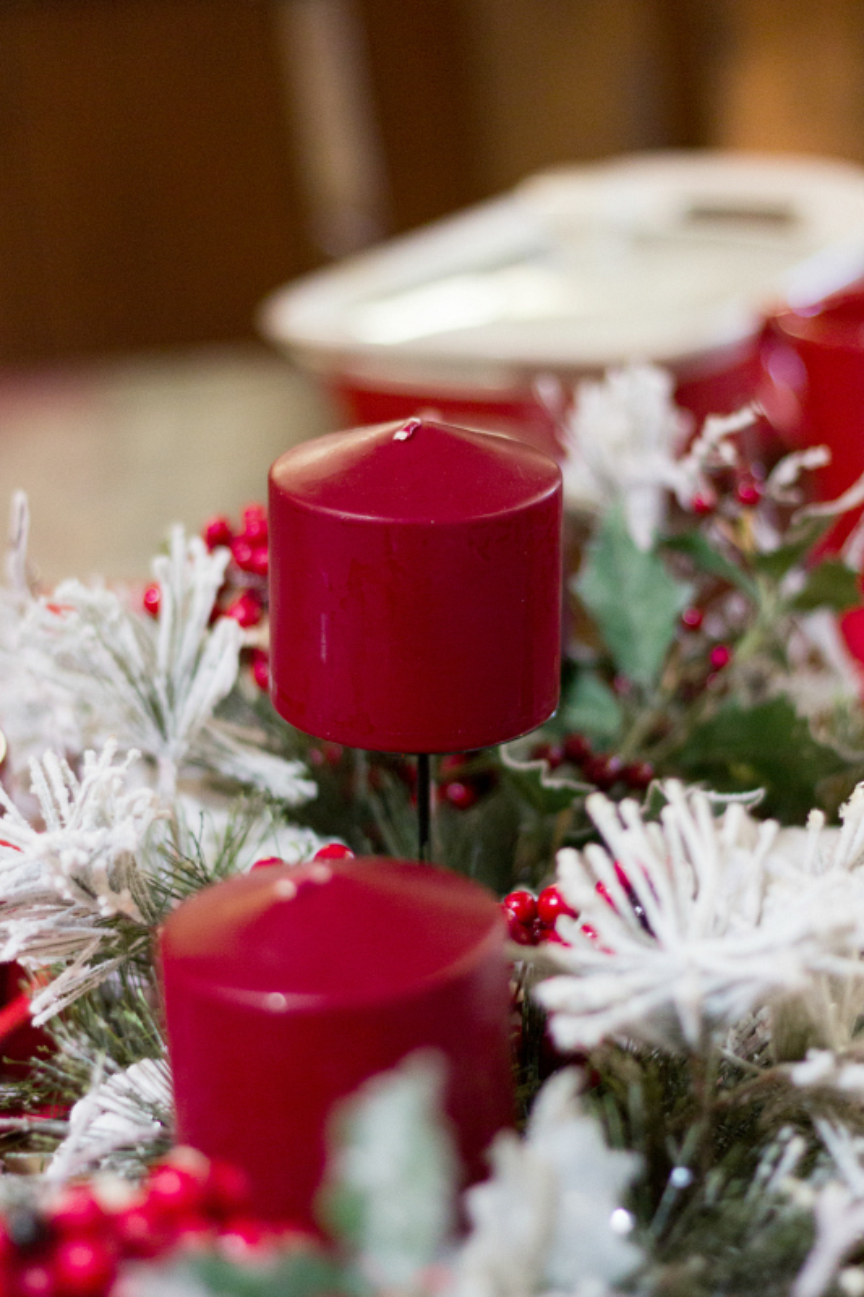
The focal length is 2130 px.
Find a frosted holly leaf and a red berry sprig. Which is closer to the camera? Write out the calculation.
Frosted holly leaf: at (393, 1174), depth: about 37.2 cm
Red berry sprig: at (245, 579), depth: about 66.7 cm
Comparison: 37.2 < 66.7
Answer: frosted holly leaf
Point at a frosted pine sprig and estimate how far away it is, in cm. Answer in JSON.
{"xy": [158, 673], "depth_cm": 59.1}
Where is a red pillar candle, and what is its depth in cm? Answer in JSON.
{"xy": [329, 1009], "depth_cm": 41.5}
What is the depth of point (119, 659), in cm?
58.7
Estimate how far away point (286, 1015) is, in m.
0.41
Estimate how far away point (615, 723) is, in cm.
68.7
